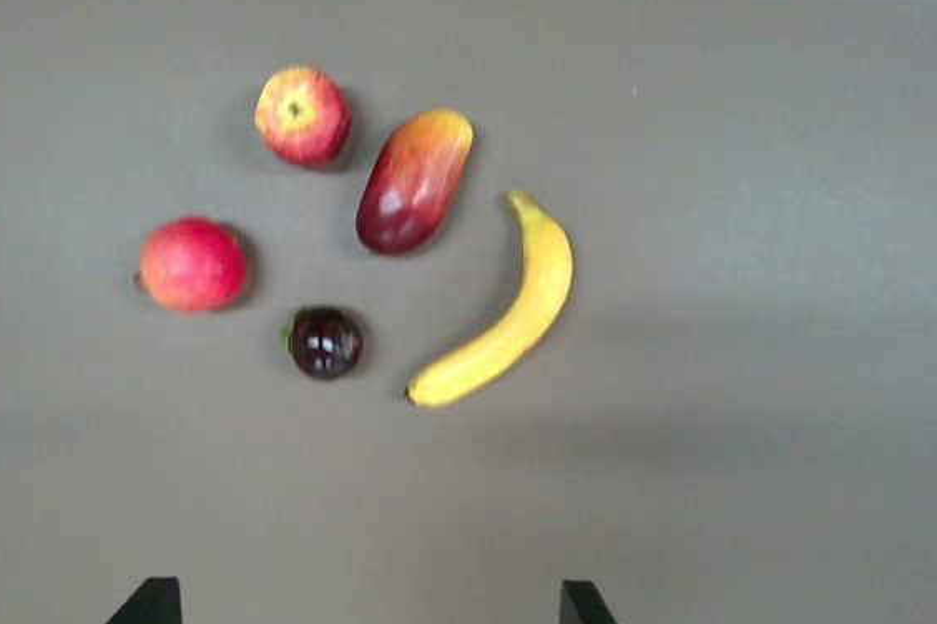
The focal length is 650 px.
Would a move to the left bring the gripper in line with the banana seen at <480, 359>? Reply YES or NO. NO
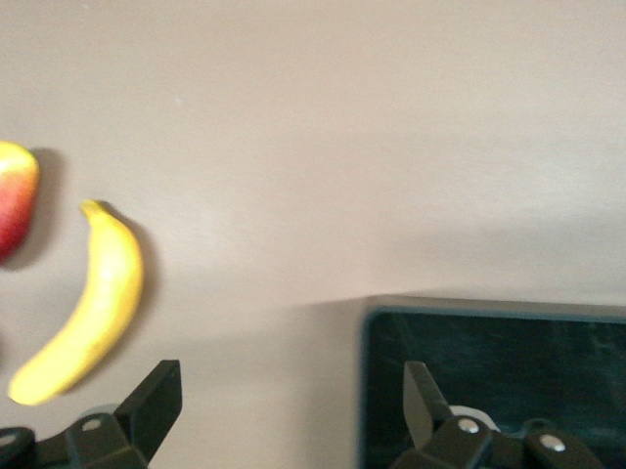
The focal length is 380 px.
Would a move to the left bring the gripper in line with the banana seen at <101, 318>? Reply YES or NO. YES
